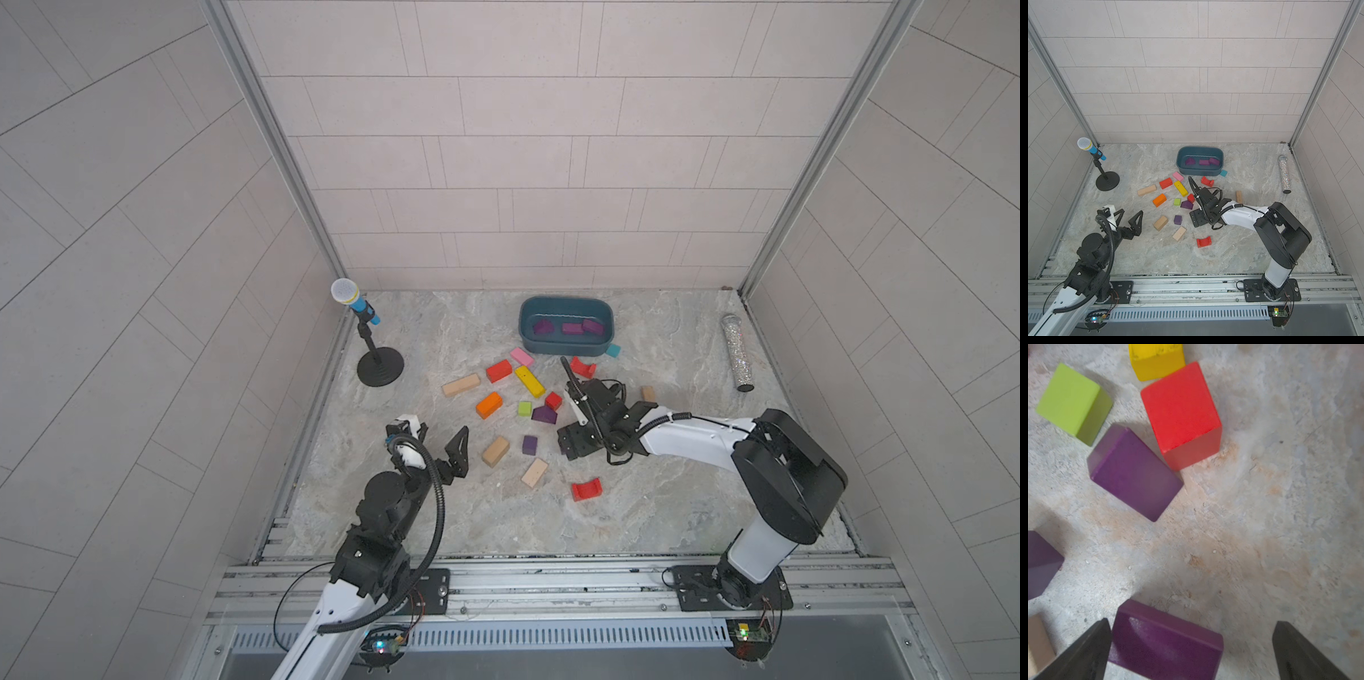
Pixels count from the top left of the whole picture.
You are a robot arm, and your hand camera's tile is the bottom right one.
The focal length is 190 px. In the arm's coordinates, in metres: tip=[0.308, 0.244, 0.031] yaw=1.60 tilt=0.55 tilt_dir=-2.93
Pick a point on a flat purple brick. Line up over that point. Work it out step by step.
Flat purple brick: pixel (1163, 641)
Where the gripper would land: (1193, 625)
Error right in the image ~ -0.015 m
Error up in the image ~ -0.005 m
Image right, in the arm's axes = (cos(yaw), sin(yaw)) = (cos(1.60), sin(1.60)) = (-0.029, 1.000)
Image up, in the arm's axes = (-sin(yaw), cos(yaw)) = (-1.000, -0.029)
Move = error right * image right + error up * image up = -0.015 * (-0.029, 1.000) + (-0.005) * (-1.000, -0.029) = (0.005, -0.015) m
Goal = tip + move = (0.308, 0.244) + (0.005, -0.015) = (0.313, 0.229) m
Distance to move = sqrt(0.005**2 + (-0.015)**2) = 0.016 m
Lined up to begin with (within 0.02 m)? 0.016 < 0.02, so yes
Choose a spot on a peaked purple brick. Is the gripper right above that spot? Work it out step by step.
Peaked purple brick: pixel (1134, 472)
Where the gripper would land: (1193, 625)
Error right in the image ~ -0.030 m
Error up in the image ~ 0.073 m
Image right, in the arm's axes = (cos(yaw), sin(yaw)) = (cos(1.60), sin(1.60)) = (-0.029, 1.000)
Image up, in the arm's axes = (-sin(yaw), cos(yaw)) = (-1.000, -0.029)
Move = error right * image right + error up * image up = -0.030 * (-0.029, 1.000) + 0.073 * (-1.000, -0.029) = (-0.072, -0.032) m
Goal = tip + move = (0.308, 0.244) + (-0.072, -0.032) = (0.236, 0.212) m
Distance to move = sqrt((-0.072)**2 + (-0.032)**2) = 0.079 m
Lined up (within 0.02 m)? 0.079 >= 0.02, so no
